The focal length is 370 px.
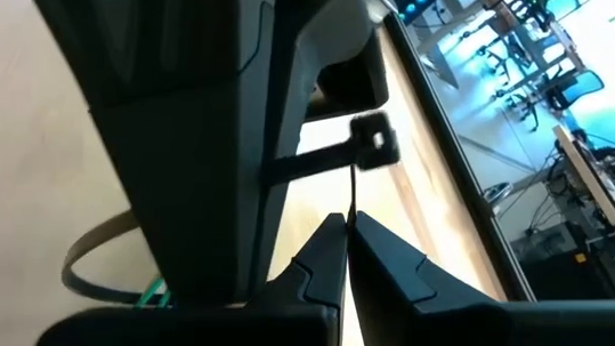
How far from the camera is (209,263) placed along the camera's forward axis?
0.188 feet

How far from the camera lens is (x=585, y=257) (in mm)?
2016

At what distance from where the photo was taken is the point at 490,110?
11.998ft

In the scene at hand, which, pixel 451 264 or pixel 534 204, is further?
pixel 534 204

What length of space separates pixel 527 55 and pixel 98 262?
4.250 m

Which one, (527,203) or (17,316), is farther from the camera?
(527,203)

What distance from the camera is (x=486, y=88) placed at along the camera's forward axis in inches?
151.69

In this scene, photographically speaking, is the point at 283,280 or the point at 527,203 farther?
the point at 527,203

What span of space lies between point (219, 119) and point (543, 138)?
417.5 centimetres

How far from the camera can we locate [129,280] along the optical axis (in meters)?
0.156

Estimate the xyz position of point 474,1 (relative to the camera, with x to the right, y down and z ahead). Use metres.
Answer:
(1.468, -1.507, 3.178)

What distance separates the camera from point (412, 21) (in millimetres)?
3535

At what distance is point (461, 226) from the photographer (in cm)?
38.4

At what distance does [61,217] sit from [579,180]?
2.640m

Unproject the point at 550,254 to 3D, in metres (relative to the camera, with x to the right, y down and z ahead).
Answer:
(1.449, 0.483, 2.146)

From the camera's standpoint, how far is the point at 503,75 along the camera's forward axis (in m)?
3.710

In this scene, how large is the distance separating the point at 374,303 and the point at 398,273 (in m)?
0.012

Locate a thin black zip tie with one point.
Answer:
(353, 192)
